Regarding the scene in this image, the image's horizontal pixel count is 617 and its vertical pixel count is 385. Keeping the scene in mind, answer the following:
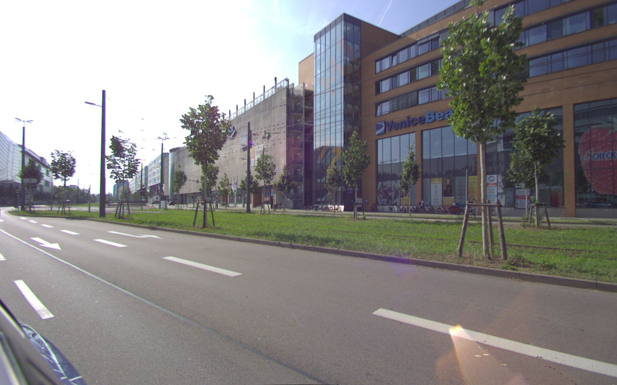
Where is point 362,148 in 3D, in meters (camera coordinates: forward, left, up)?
(23.76, -4.39, 3.11)

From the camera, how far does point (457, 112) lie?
806 centimetres

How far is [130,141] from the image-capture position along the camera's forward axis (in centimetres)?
2326

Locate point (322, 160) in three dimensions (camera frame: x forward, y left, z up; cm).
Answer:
(5287, -315, 497)

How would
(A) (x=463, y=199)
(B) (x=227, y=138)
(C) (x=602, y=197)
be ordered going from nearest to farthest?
(B) (x=227, y=138) < (C) (x=602, y=197) < (A) (x=463, y=199)

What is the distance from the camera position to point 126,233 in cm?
1469

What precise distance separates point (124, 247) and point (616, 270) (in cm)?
1221

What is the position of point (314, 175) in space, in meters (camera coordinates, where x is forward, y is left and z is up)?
(60.77, -1.95, 2.92)

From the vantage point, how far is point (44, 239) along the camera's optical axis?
12.6m

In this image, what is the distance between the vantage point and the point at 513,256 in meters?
7.66

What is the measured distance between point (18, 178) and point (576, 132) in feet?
193

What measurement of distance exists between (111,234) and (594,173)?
37.9 metres

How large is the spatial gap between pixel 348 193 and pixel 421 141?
12831 millimetres

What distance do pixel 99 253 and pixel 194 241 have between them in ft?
9.68

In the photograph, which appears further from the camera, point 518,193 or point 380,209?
point 380,209

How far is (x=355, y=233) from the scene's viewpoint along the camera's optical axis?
49.7ft

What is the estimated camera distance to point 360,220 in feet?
76.4

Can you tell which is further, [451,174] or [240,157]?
[240,157]

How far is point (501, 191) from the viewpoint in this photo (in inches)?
1351

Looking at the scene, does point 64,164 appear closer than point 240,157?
Yes

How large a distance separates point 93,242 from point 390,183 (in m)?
39.3

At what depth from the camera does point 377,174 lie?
47.1 metres

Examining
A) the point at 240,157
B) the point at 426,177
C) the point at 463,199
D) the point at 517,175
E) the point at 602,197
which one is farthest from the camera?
the point at 240,157
